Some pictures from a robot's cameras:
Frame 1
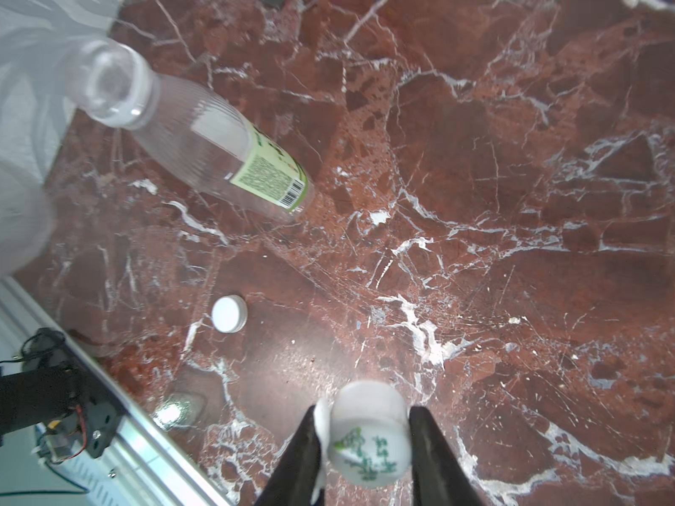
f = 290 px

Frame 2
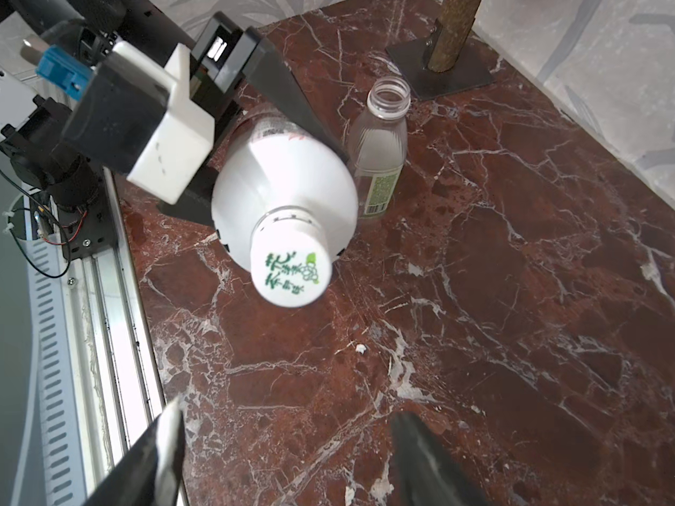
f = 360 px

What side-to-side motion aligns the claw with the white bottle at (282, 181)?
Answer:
left 2 millimetres
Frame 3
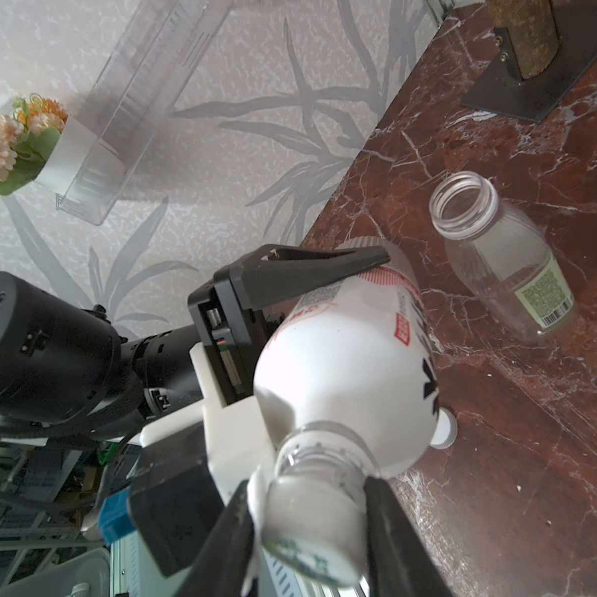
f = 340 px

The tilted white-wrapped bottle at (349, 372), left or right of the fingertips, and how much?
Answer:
right 13 millimetres
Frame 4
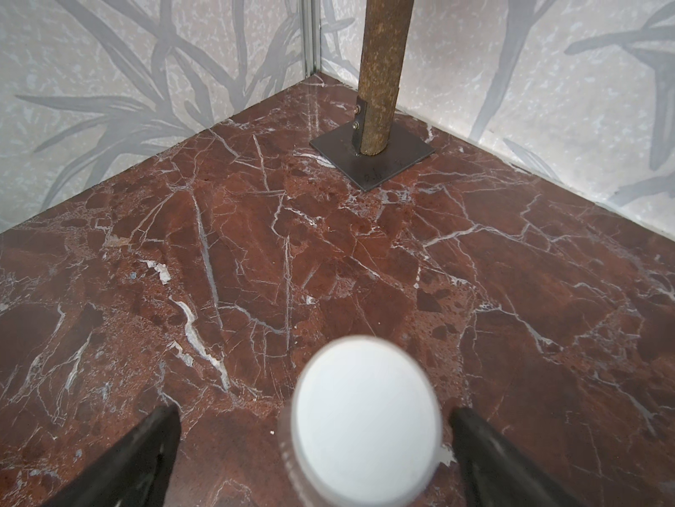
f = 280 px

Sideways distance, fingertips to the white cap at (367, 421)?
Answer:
right 14 millimetres
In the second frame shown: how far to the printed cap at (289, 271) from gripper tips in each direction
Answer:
right 1 millimetre; up 14 millimetres; forward 46 millimetres
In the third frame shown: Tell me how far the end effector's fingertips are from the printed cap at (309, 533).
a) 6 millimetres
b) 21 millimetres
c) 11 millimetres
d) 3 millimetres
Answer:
b
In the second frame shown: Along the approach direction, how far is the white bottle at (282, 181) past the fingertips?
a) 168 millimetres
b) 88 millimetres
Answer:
b
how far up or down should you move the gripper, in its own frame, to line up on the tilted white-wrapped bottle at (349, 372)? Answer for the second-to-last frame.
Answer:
up 16 millimetres
